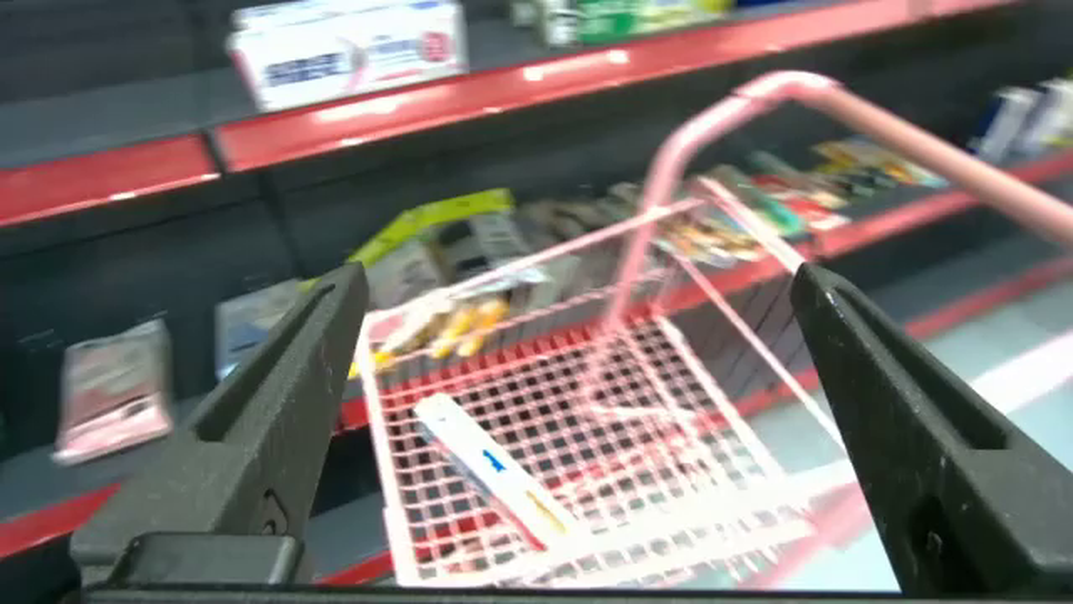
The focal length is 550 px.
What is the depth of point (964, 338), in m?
1.484
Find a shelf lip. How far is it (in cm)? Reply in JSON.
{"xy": [64, 185], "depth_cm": 44.3}
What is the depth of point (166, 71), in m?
0.559
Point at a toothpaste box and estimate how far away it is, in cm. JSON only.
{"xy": [527, 504], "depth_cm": 50.0}
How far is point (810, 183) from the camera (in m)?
1.053
